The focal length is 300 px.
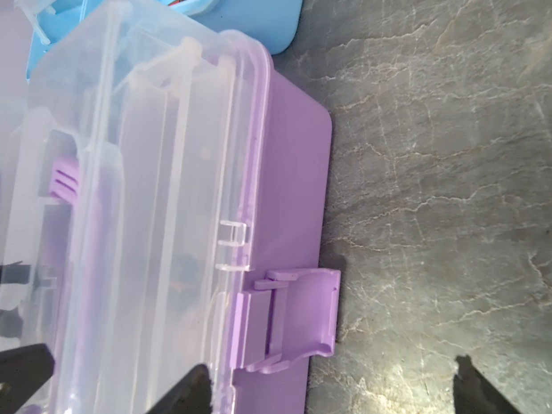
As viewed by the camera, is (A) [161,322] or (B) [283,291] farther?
(B) [283,291]

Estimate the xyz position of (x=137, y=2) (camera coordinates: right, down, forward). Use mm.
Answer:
(-53, -74, 130)

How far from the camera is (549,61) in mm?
120

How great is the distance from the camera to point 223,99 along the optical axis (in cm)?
13.9

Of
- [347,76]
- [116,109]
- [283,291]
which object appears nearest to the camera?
[116,109]

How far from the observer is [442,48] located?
0.155 metres

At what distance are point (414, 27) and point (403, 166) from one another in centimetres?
7.8

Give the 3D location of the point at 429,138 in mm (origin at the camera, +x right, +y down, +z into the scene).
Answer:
(85, -36, 155)

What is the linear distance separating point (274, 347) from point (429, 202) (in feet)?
0.354

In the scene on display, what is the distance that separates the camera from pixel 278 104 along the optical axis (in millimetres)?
159

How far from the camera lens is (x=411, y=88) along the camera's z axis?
0.542 ft

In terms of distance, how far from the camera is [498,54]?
13.5 centimetres

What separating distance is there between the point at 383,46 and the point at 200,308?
0.174 meters

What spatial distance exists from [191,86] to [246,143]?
3.1 cm

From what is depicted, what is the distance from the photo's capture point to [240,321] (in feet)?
0.443

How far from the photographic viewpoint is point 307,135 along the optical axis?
0.589 ft

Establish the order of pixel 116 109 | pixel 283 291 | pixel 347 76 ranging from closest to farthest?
pixel 116 109 → pixel 283 291 → pixel 347 76

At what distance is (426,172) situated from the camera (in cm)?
15.4

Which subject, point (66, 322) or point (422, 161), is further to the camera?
point (422, 161)

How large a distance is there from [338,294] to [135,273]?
107 millimetres

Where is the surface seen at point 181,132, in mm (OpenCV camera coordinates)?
(-38, -29, 135)

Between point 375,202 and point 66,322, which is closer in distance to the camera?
point 66,322

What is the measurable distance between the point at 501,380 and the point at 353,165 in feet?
0.430
